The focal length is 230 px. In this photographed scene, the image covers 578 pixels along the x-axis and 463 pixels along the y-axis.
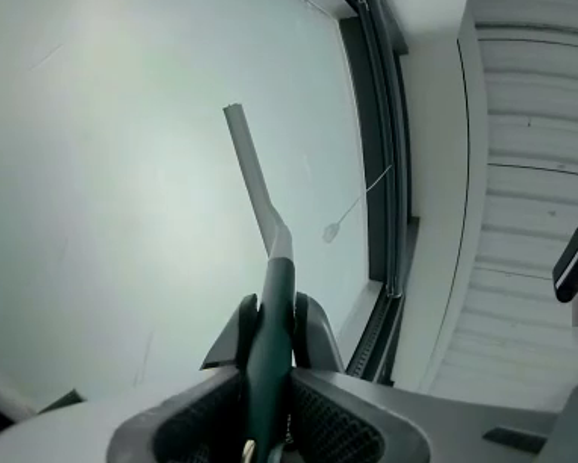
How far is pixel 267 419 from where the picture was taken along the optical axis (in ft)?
0.24

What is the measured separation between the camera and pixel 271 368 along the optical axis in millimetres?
90

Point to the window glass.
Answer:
(82, 149)

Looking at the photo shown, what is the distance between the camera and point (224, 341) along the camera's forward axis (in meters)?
0.10

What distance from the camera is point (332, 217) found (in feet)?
2.03

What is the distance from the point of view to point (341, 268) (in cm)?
71.0

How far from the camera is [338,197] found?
638 mm

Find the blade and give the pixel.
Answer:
(250,176)
